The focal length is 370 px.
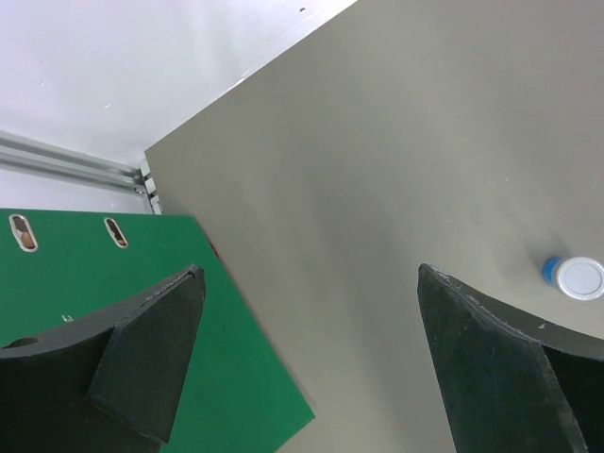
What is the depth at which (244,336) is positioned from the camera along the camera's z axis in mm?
396

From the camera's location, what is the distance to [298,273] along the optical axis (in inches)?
16.49

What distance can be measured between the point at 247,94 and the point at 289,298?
0.26 m

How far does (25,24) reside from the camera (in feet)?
1.00

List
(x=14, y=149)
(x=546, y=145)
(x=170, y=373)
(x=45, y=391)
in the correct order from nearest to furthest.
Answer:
(x=45, y=391) → (x=170, y=373) → (x=546, y=145) → (x=14, y=149)

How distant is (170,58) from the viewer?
1.288ft

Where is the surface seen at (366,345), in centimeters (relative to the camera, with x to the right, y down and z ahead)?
(6.2, 12.4, 38.3)

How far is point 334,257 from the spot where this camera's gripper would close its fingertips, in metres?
0.26

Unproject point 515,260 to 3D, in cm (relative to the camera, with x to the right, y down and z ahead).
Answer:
(19.2, 3.1, 33.6)

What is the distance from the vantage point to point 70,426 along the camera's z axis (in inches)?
2.72

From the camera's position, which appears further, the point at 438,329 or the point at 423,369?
the point at 423,369

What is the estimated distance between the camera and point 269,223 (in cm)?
43.8

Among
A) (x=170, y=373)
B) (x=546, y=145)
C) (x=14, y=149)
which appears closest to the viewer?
(x=170, y=373)

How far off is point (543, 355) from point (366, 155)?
0.35 meters

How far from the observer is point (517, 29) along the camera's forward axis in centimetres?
35.1

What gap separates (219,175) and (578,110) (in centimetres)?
38.5

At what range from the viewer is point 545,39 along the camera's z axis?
34.1 centimetres

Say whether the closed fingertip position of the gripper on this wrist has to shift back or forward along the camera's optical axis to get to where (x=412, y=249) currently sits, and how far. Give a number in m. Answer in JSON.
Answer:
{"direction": "forward", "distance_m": 0.224}

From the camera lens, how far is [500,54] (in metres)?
0.35

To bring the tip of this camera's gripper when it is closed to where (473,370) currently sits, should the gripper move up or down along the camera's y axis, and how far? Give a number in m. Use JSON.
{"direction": "down", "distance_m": 0.019}

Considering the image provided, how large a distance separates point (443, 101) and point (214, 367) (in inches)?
13.47

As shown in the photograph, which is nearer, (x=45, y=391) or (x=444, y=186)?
(x=45, y=391)

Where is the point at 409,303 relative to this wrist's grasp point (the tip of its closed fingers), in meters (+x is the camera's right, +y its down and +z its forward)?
(0.102, 0.058, 0.221)

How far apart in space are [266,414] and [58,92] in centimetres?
38.6

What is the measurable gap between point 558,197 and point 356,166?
19.1cm

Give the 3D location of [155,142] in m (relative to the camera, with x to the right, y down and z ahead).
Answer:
(-0.214, -0.119, 0.518)
